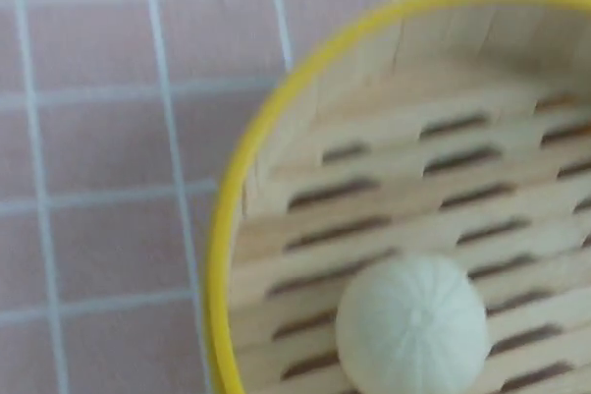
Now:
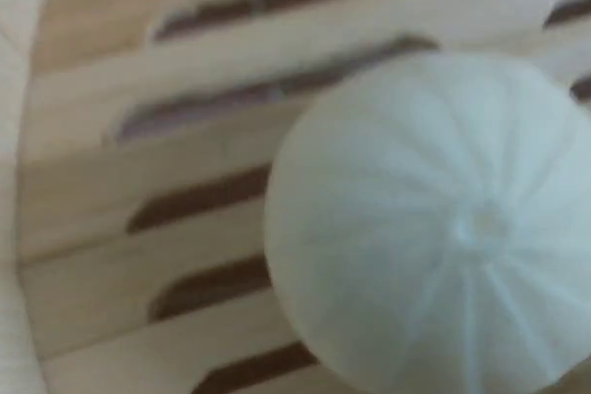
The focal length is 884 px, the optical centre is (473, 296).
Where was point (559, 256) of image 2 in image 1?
[453, 332]
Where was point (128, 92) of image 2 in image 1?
[270, 274]
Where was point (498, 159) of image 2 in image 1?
[429, 294]
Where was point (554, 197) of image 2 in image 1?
[451, 309]
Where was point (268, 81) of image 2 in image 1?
[330, 270]
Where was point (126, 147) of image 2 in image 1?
[268, 297]
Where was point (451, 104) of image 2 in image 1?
[411, 274]
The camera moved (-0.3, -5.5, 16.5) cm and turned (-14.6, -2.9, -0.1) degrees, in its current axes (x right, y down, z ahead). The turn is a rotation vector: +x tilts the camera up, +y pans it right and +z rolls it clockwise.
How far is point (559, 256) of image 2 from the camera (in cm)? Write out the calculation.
In image 1: (453, 332)
Lens distortion: small
With the camera's turn undone = (453, 332) rotated by (14.6, 2.9, 0.1) degrees = (498, 104)
Disparity in y = 104 - 256 = -152 px
Pixels from centre = 104 - 296 = -192 px
Depth = (focal length × move down - pixels from centre × move ahead) / disparity = (884 × (-5.5) - (-192) × 16.5) / (-152) = (-4862 - (-3168)) / (-152) = -1694 / (-152) = 11.1 cm
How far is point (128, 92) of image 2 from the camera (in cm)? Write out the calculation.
In image 1: (270, 274)
Lens distortion: small
With the camera's turn undone = (270, 274) rotated by (14.6, 2.9, 0.1) degrees = (310, 43)
Disparity in x = 310 - 128 = 182 px
Pixels from centre = 310 - 473 = -163 px
Depth = (focal length × move right - pixels from centre × move ahead) / disparity = (884 × (-0.3) - (-163) × 16.5) / 182 = (-265.2 - (-2689.5)) / 182 = 2424.3 / 182 = 13.3 cm
